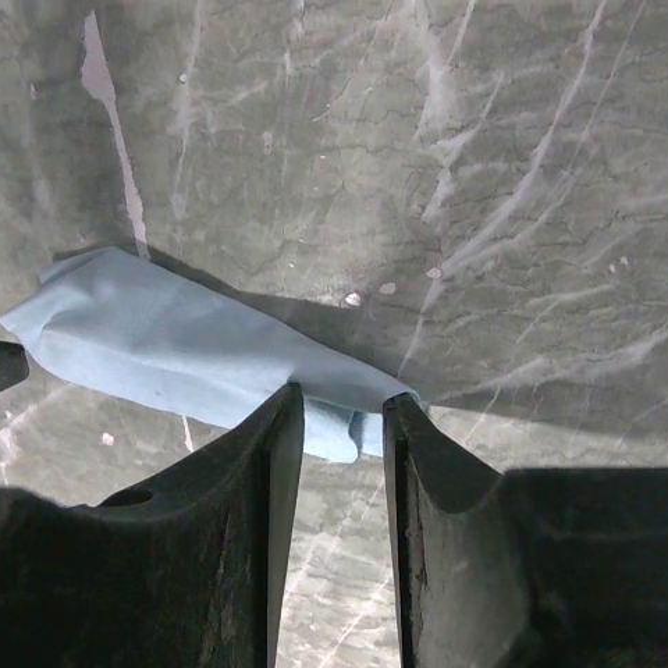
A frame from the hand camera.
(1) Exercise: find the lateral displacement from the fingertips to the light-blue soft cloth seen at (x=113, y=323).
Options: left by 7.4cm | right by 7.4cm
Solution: left by 7.4cm
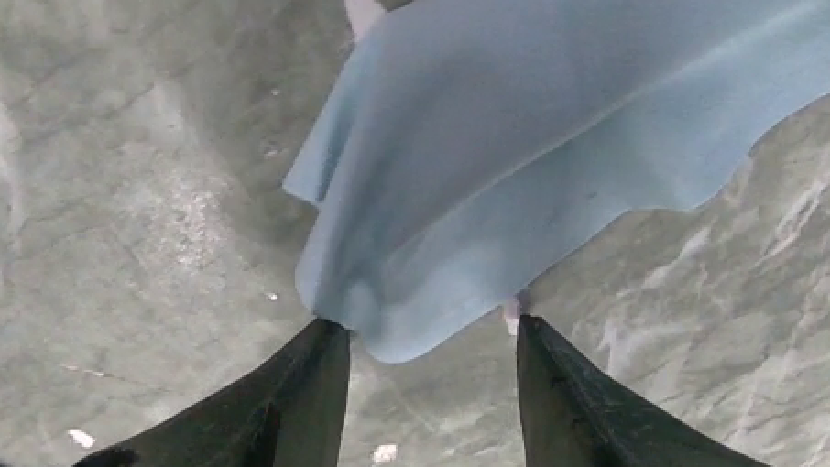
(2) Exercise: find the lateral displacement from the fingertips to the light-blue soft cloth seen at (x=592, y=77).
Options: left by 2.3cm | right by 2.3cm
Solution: right by 2.3cm
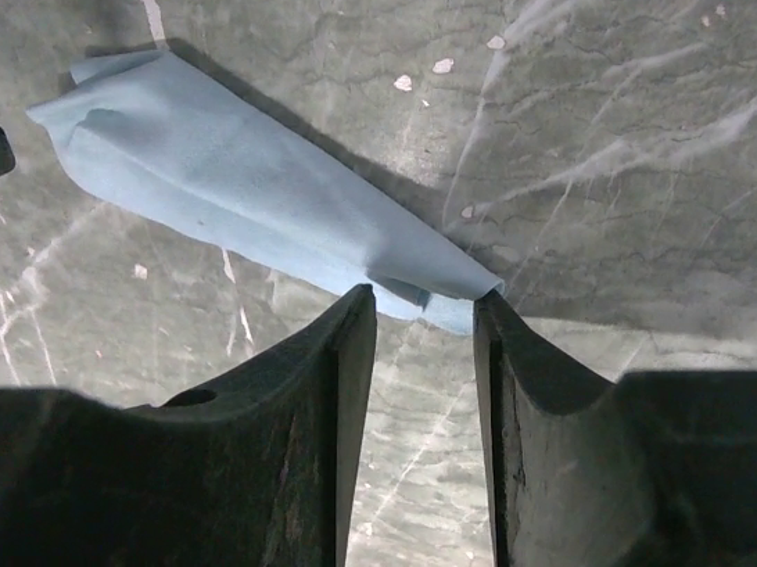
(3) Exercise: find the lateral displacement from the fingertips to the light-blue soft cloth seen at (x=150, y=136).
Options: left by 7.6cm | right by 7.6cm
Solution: left by 7.6cm
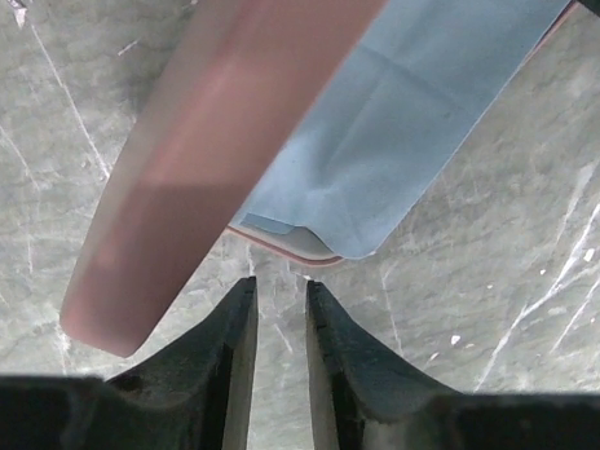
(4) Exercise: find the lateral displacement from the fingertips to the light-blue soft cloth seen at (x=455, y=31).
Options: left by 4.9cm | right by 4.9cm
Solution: right by 4.9cm
